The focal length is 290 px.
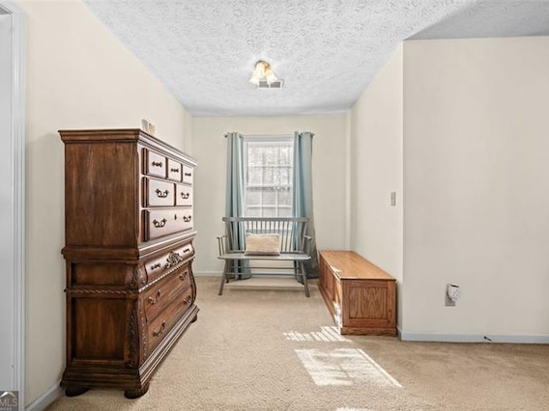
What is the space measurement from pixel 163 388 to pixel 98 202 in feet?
3.97

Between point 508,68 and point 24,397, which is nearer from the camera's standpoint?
point 24,397

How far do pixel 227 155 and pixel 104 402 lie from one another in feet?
11.3

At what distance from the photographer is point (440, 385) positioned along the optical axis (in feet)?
6.17

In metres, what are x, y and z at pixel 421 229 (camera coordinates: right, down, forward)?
(1.25, 0.20, 2.52)

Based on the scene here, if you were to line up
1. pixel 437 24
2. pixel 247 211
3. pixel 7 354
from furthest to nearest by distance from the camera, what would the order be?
pixel 247 211
pixel 437 24
pixel 7 354

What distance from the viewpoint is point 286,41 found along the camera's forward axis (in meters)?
2.51

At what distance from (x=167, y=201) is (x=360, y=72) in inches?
95.0

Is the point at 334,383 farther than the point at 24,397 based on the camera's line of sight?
Yes

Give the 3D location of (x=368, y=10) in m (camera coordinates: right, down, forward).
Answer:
(0.67, -1.39, 2.11)

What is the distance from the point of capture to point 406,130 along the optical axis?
253 cm

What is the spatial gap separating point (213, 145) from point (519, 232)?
12.7 ft

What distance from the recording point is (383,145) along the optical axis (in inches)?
119

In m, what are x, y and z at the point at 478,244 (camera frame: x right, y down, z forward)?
(1.71, 0.33, 2.51)

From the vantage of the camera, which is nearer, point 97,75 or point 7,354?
point 7,354

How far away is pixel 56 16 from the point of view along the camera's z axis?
1.73 metres

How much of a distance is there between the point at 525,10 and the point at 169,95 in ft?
11.3

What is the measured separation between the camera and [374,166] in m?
3.28

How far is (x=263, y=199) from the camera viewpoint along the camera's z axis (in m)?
4.74

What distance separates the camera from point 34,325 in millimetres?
1554

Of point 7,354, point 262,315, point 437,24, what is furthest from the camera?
point 262,315

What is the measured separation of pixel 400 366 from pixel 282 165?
324 centimetres

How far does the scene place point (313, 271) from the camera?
14.7ft
